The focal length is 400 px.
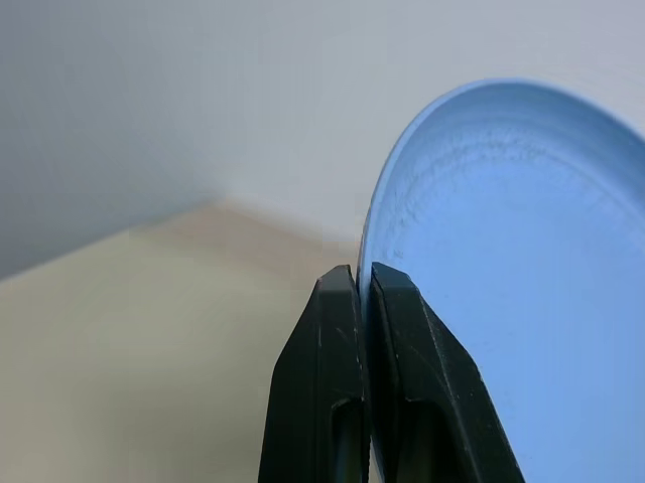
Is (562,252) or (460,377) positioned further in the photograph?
(562,252)

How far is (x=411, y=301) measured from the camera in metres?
0.08

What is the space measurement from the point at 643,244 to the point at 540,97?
82 mm

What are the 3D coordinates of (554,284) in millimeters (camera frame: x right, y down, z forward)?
(85, 15, 144)

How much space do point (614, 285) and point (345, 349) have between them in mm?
147

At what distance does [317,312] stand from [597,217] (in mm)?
153

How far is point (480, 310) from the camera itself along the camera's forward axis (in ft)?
0.41

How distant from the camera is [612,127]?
162mm

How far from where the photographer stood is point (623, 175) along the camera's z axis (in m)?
0.17

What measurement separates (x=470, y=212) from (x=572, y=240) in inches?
2.10

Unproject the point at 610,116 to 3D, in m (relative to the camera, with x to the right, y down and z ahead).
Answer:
(0.117, -0.052, 0.160)

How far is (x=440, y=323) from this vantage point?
0.239 ft

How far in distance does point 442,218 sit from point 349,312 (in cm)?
7.3

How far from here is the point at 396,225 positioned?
0.12m

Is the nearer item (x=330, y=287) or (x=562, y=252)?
(x=330, y=287)

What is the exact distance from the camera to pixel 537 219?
0.15 metres

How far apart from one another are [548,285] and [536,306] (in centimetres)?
1.3

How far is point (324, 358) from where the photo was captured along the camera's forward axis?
65 millimetres

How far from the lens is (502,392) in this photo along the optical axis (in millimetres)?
116

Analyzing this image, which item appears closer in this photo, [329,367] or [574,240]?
[329,367]

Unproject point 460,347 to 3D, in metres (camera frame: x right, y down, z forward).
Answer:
(0.024, 0.018, 0.069)
